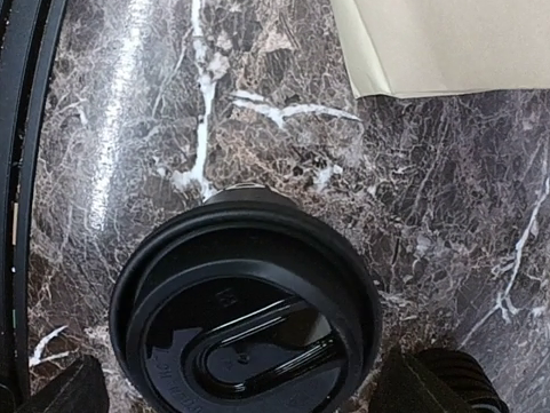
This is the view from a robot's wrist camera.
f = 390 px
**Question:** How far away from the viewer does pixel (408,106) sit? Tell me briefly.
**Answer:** Pixel (408,106) is at a depth of 8.5 in.

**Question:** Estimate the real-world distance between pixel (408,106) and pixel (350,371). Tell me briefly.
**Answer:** Pixel (408,106) and pixel (350,371) are 6.2 in apart.

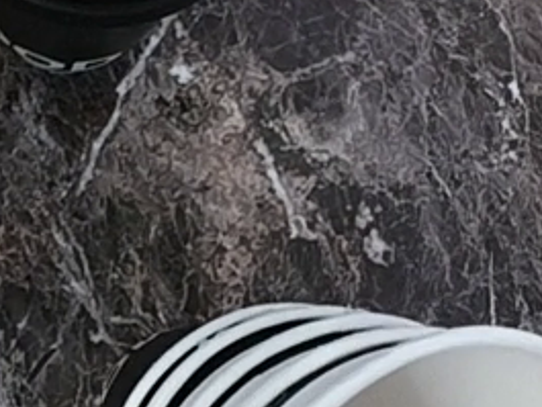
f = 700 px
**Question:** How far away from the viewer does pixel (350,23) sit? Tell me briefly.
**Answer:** Pixel (350,23) is at a depth of 11.8 in.

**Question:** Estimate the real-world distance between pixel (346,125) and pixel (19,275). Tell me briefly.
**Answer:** Pixel (346,125) and pixel (19,275) are 5.8 in apart.

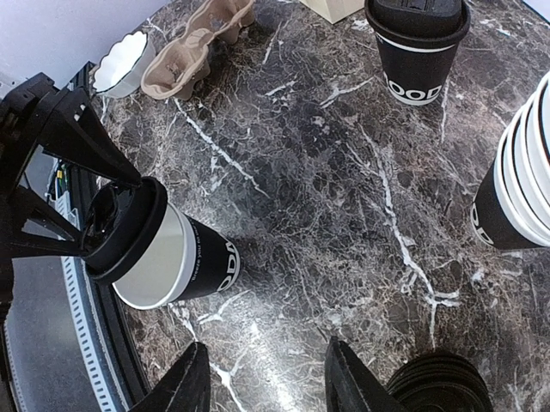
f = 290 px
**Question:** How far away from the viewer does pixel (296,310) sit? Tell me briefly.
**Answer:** Pixel (296,310) is at a depth of 10.4 in.

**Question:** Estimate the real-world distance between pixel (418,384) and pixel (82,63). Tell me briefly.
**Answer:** Pixel (418,384) and pixel (82,63) are 34.0 in apart.

